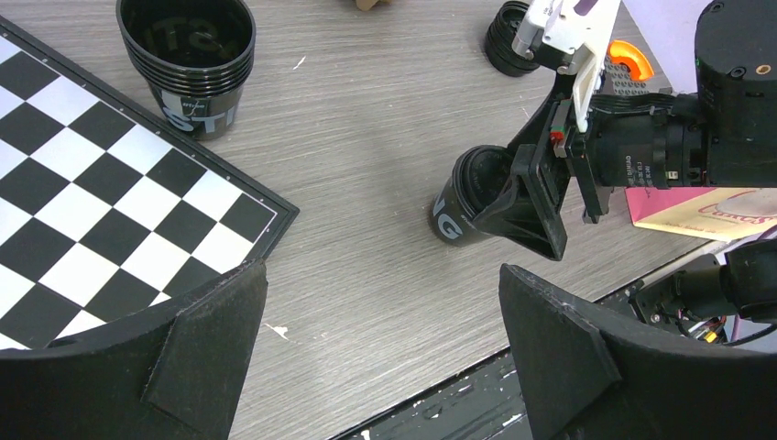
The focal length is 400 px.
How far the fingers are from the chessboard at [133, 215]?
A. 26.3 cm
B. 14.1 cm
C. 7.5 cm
A
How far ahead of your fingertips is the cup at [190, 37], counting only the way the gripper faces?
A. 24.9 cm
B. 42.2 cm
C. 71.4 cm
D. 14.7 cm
A
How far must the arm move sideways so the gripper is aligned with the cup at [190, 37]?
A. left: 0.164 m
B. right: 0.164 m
A
